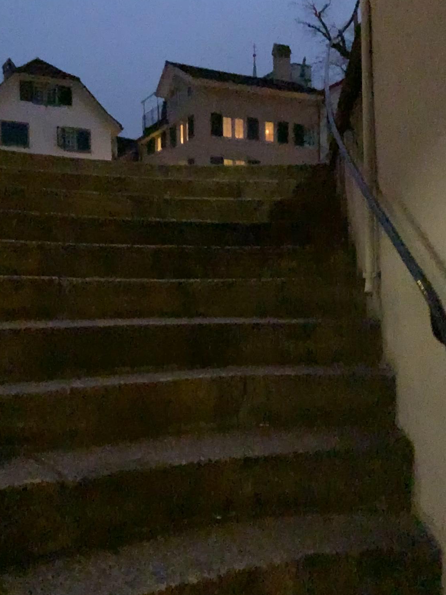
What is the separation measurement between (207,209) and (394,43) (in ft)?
5.66

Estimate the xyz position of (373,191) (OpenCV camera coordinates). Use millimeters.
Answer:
(552, -389, 2365)

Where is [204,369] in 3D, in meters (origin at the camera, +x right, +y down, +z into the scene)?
(-0.06, 0.25, 2.23)

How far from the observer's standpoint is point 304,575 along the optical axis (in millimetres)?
1527

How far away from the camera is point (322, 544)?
61.8 inches

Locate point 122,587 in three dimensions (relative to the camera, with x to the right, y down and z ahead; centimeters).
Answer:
(-20, 59, 132)

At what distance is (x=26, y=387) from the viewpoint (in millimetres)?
1930

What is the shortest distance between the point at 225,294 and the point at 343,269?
24.8 inches

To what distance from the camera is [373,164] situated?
2349 millimetres

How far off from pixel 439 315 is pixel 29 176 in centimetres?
280

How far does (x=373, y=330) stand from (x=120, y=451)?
3.96 ft

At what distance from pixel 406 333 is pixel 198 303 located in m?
0.96

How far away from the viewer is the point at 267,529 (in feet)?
5.37

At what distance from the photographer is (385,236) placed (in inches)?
89.5

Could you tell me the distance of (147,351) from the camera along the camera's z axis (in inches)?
91.5

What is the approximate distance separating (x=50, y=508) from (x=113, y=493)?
0.17m

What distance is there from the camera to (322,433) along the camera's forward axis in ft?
6.53

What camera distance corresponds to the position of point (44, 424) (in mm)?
1867

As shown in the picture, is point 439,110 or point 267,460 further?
point 267,460
